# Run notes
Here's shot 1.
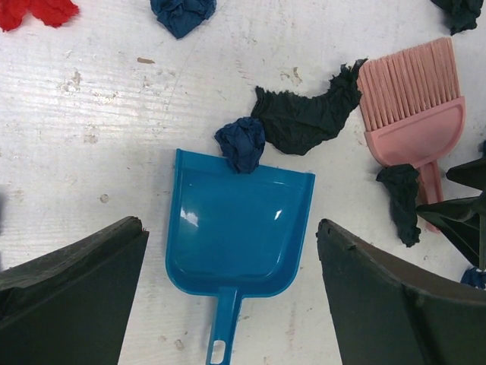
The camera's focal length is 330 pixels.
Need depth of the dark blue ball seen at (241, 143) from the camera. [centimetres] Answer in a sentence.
The depth of the dark blue ball seen at (241, 143) is 26.2 centimeters.

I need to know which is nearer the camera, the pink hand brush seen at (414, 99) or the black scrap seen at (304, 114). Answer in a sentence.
In the depth comparison of the pink hand brush seen at (414, 99) and the black scrap seen at (304, 114), the closer one is the black scrap.

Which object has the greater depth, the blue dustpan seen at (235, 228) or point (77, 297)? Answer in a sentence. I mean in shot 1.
Of the blue dustpan seen at (235, 228) and point (77, 297), the more distant from the viewpoint is the blue dustpan seen at (235, 228).

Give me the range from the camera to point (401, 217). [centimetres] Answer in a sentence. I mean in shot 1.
Along the camera's viewing axis, point (401, 217) is 32.4 centimeters out.

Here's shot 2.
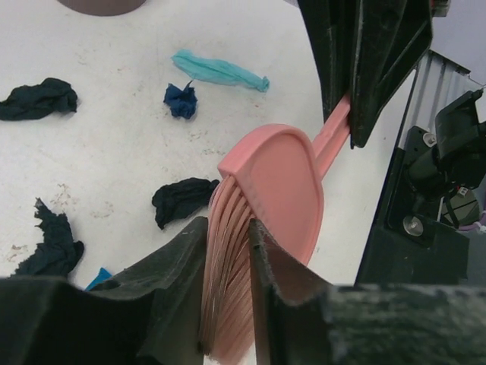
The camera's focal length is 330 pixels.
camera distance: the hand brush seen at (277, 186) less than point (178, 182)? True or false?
True.

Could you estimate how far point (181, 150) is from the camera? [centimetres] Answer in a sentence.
Point (181, 150) lies at roughly 42.9 centimeters from the camera.

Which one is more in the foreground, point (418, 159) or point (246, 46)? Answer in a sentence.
Of point (418, 159) and point (246, 46), the one in front from the camera's view is point (418, 159).

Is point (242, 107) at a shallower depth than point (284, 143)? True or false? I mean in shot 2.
False.

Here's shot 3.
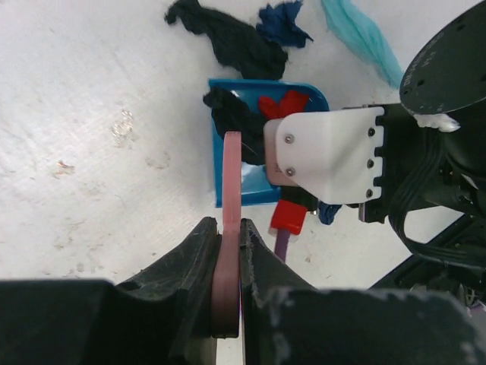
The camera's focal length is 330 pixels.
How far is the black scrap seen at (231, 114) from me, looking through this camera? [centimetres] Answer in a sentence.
From the lens, the black scrap seen at (231, 114) is about 31.5 centimeters away.

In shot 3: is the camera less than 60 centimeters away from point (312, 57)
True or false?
True.

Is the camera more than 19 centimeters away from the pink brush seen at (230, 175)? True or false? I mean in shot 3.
False.

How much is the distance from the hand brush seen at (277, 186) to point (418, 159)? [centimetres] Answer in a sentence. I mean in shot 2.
The hand brush seen at (277, 186) and point (418, 159) sit about 38.2 centimeters from each other.

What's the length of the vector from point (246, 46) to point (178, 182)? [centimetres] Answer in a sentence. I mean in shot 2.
Measured in 3D, the distance from point (246, 46) to point (178, 182) is 28.3 centimeters.

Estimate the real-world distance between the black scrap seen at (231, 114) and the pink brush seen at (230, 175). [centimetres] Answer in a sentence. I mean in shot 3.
A string stretched from the black scrap seen at (231, 114) to the pink brush seen at (230, 175) would measure 19.7 centimeters.

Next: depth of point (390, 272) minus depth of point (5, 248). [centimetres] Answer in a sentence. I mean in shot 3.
With point (5, 248) set to zero depth, point (390, 272) sits at 13.4 centimeters.

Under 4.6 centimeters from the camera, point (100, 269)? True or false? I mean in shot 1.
False.

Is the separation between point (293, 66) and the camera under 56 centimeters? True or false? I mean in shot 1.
True.

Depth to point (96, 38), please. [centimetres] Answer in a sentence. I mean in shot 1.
In camera coordinates, point (96, 38) has a depth of 23.8 centimeters.

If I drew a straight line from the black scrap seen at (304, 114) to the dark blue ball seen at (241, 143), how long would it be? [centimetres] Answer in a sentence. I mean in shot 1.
The real-world distance between the black scrap seen at (304, 114) and the dark blue ball seen at (241, 143) is approximately 5.7 centimeters.

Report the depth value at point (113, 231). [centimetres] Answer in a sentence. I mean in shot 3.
The estimated depth of point (113, 231) from the camera is 34.5 centimeters.

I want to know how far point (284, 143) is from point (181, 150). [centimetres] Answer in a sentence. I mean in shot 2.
The vector from point (284, 143) to point (181, 150) has a length of 29.0 centimeters.

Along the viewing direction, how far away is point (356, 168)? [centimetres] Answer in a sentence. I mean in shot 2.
Point (356, 168) sits 47.9 centimeters from the camera.

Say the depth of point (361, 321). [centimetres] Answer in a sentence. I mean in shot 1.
The camera is separated from point (361, 321) by 9.2 centimeters.

